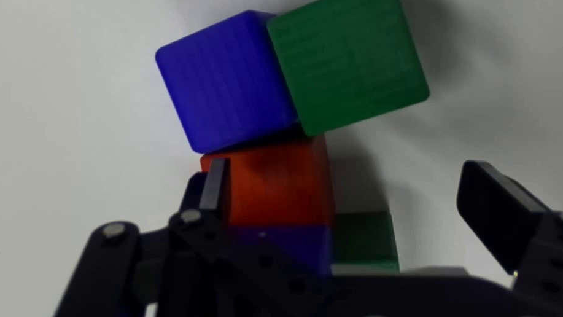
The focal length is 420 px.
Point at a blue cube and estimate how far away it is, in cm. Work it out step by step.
Position in the image: (228, 82)
Endpoints: (212, 25), (239, 146)
Size in pixels = √((239 - 212)² + (146 - 25)²) = 124 px
Real size ≈ 5.2 cm
Depth = focal length · real size / size in pixels = 420 · 5.2 / 124 = 17.6 cm
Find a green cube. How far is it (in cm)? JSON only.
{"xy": [350, 54], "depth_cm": 16.0}
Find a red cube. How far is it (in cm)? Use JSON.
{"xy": [277, 186], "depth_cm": 17.8}
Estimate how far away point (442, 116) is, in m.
0.20
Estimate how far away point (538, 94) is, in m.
0.19
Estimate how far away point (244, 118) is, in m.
0.18
